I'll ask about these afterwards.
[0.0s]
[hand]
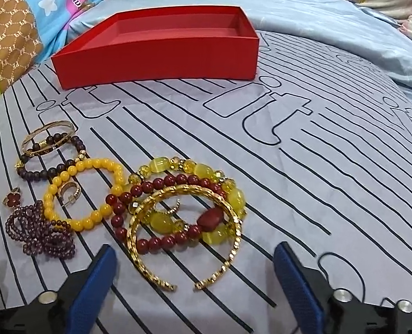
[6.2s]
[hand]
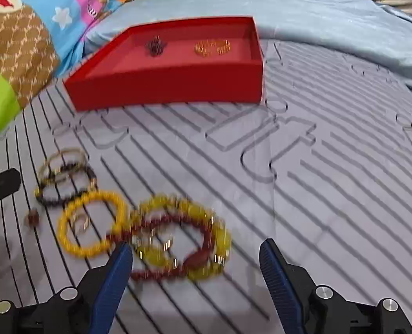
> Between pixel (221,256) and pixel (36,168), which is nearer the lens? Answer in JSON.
{"value": "pixel (221,256)"}
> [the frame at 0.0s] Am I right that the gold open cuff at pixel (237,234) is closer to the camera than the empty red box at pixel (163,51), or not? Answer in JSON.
{"value": true}
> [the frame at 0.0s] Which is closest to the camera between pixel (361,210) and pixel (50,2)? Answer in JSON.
{"value": "pixel (361,210)"}
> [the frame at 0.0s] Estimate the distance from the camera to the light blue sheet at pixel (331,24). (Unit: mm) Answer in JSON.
{"value_mm": 430}
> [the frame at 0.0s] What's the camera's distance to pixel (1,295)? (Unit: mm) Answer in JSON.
{"value_mm": 96}
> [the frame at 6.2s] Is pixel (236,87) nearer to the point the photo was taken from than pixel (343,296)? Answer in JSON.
{"value": false}
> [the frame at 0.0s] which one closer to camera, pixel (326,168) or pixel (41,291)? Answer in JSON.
{"value": "pixel (41,291)"}
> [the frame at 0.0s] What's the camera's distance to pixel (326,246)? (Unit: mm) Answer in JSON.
{"value_mm": 126}
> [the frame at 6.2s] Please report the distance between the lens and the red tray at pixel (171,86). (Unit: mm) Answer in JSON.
{"value_mm": 252}
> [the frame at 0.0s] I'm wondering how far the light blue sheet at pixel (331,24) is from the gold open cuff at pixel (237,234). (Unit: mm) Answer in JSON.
{"value_mm": 546}
